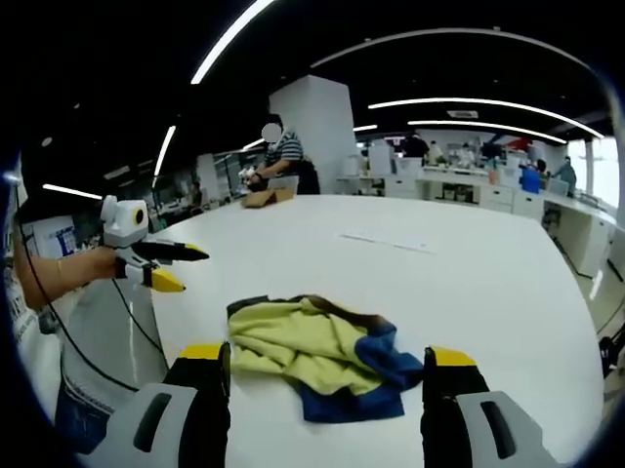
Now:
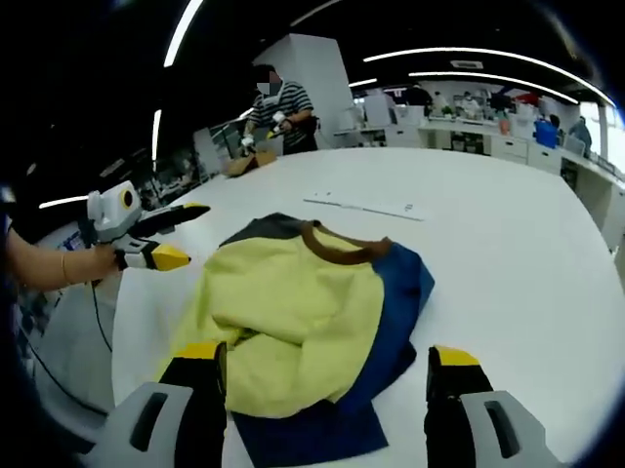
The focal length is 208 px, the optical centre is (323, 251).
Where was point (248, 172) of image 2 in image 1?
[267, 205]
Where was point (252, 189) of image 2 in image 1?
[282, 222]
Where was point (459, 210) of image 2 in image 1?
[455, 247]
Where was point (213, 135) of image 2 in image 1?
[215, 162]
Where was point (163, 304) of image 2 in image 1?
[231, 302]
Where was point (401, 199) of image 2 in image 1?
[416, 240]
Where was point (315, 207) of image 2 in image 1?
[353, 241]
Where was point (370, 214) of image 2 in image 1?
[397, 248]
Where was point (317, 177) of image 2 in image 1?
[343, 219]
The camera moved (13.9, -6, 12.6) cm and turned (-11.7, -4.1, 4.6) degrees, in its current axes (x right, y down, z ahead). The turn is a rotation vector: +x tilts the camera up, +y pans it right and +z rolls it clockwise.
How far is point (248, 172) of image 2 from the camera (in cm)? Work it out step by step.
Match in image 1: (267, 205)
Lens distortion: too large to triangulate
Depth by eye ≈ 119.7 cm
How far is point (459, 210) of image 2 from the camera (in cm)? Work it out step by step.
Match in image 1: (455, 247)
Lens distortion: too large to triangulate
Depth by eye ≈ 31.1 cm
